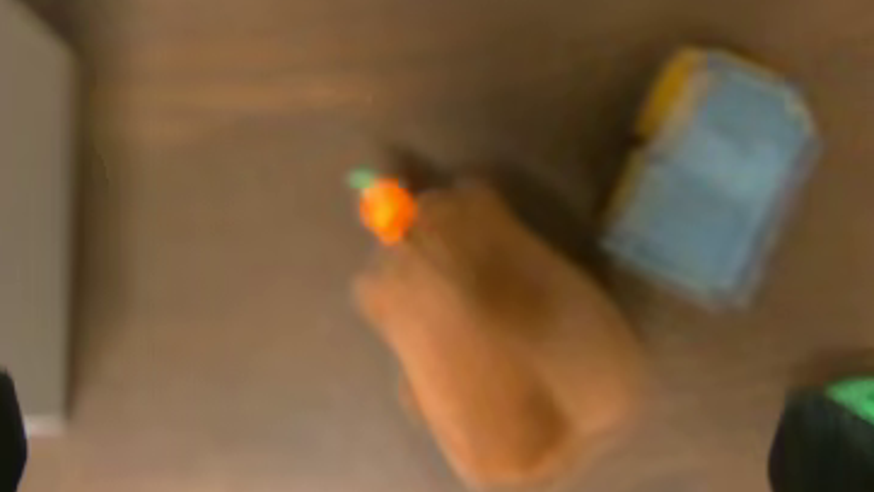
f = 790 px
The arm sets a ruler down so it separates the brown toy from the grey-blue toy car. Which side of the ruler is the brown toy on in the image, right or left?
left
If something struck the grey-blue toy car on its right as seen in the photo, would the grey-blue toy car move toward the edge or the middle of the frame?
the middle
